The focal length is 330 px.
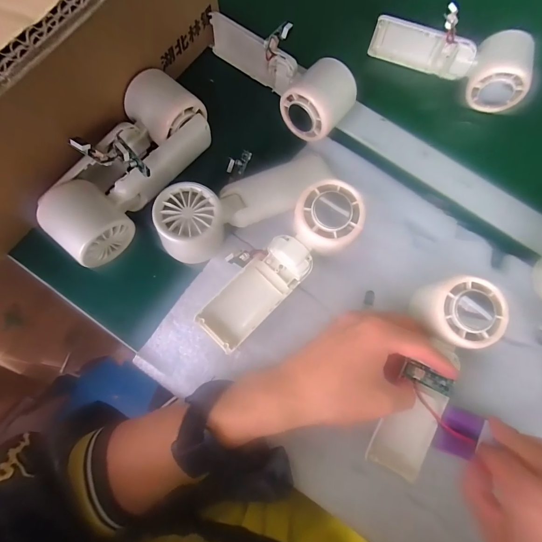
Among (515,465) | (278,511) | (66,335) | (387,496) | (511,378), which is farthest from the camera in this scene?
(66,335)

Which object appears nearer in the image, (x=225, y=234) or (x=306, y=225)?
(x=306, y=225)

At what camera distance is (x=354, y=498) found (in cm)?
26.6

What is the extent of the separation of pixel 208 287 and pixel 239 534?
0.257 metres

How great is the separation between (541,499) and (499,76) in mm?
361

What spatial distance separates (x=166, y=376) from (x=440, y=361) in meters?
0.222

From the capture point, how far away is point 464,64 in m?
0.346

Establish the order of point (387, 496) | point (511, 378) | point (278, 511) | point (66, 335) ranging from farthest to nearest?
point (66, 335)
point (278, 511)
point (511, 378)
point (387, 496)

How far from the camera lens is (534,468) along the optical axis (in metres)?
0.203

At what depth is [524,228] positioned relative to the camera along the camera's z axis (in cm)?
32.9

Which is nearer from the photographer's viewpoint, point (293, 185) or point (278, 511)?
point (293, 185)

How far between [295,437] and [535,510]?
0.500 ft

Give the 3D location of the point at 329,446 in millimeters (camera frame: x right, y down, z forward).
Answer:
(48, 144, 273)

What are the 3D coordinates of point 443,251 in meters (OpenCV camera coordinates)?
(0.166, -0.019, 0.318)

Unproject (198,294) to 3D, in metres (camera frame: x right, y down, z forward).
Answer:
(-0.065, 0.021, 0.297)

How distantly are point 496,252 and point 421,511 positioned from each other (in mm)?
237

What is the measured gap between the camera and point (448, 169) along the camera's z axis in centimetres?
34.7

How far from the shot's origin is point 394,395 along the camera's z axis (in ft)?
0.766

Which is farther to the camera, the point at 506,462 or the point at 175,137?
the point at 175,137

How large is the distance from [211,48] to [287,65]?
104 mm

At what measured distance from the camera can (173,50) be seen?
317mm

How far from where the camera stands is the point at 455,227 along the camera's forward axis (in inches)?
12.74

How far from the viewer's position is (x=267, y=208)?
29.9 centimetres
